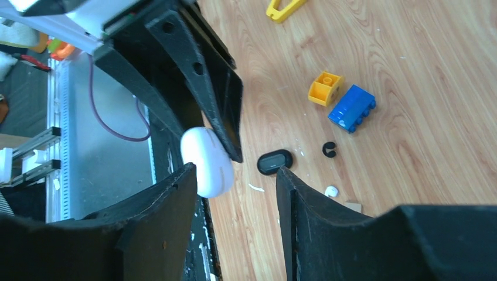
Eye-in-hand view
The yellow block located at (326, 88): how far in front of the fingers, along the direction the hand points in meters? 0.231 m.
What left-right shift would put the TCP in line with the blue block located at (351, 108) in meters? Right by 0.168 m.
I need to line up with the yellow block located at (326, 88). How far sideways in meters? Right by 0.130 m.
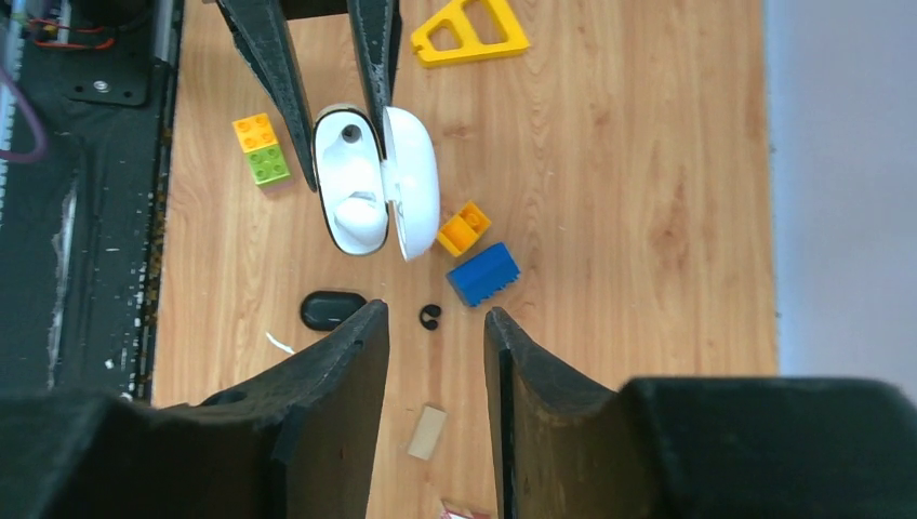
The charging case located at (347, 174): how far in front of the fingers, along the direction the hand points in meters? 0.041 m.
What left-right shift would put the TCP in line with the charging case located at (347, 174) in meters? Left by 0.030 m.
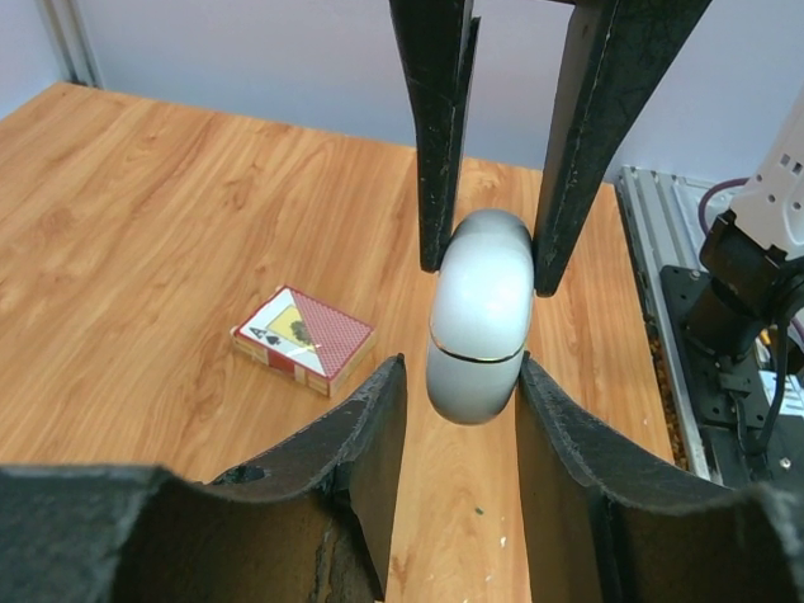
What left-right shift would put the TCP in line with the white case located at (478, 326) in meters? Right by 0.004 m.
